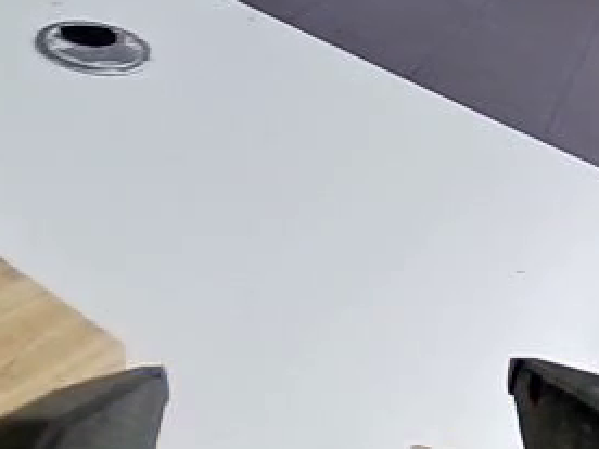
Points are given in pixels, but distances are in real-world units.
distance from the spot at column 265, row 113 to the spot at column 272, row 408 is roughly 19 centimetres
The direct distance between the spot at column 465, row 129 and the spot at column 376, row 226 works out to 11 centimetres.
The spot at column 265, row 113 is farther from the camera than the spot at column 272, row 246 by 8 centimetres.
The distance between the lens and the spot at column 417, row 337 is 25 centimetres.
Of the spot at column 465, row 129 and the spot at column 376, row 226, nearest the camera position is the spot at column 376, row 226.
